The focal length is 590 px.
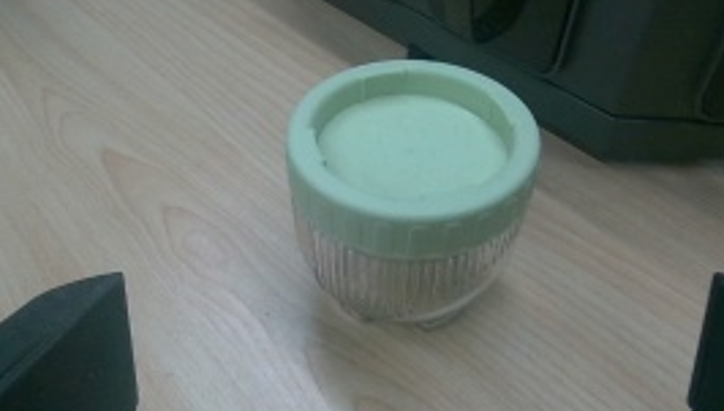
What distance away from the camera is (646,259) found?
24.3cm

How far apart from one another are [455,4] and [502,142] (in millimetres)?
97

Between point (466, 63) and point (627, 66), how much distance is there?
0.090 metres

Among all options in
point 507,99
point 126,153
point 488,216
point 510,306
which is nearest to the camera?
point 488,216

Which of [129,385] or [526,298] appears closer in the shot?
[129,385]

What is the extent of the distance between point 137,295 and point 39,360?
0.174 meters

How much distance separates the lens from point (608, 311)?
225 millimetres

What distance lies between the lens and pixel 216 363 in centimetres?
21.0

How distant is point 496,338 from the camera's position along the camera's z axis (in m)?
0.216

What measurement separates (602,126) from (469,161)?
111 millimetres

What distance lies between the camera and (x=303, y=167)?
0.570 feet

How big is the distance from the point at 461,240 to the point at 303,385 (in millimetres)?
81

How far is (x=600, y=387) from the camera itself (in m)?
0.202

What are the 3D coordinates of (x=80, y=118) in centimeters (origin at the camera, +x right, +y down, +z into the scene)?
(-14.8, -4.5, 31.4)

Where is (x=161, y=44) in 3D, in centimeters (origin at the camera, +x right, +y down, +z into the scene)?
(-12.1, -9.6, 36.3)

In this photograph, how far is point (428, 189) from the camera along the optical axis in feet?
0.588

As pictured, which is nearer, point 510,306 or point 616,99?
point 510,306

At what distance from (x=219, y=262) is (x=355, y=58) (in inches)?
6.37

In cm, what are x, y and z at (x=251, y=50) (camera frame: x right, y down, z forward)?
(-6.5, -9.1, 35.8)

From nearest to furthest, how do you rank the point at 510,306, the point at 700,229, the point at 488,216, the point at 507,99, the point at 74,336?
the point at 74,336, the point at 488,216, the point at 507,99, the point at 510,306, the point at 700,229

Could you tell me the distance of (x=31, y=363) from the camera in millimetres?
65

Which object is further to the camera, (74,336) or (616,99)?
(616,99)

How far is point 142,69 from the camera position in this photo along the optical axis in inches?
13.57
